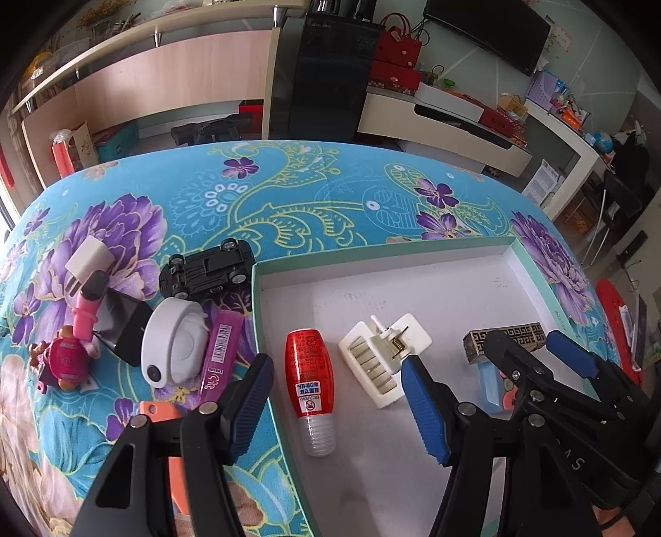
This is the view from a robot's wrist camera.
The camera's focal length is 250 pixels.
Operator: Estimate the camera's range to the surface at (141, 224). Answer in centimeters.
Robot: Maybe 19.6 cm.
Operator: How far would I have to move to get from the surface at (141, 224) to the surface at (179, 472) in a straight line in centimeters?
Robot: approx 22.7 cm
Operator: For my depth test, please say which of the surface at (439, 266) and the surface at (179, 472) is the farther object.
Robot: The surface at (439, 266) is deeper.
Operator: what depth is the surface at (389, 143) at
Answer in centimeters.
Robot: It's roughly 131.6 cm from the lens.
